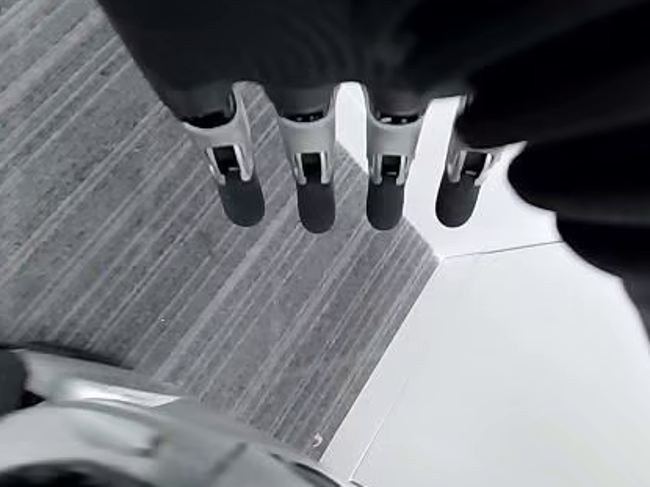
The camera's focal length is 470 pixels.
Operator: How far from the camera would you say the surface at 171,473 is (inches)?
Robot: 7.5 inches
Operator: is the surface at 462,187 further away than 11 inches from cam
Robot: No
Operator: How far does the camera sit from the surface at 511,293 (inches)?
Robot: 23.7 inches
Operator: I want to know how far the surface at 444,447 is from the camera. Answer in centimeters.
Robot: 51.5 centimeters
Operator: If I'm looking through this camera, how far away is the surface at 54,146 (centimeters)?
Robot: 55.5 centimeters
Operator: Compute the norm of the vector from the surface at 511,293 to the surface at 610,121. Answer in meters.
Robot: 0.587 meters
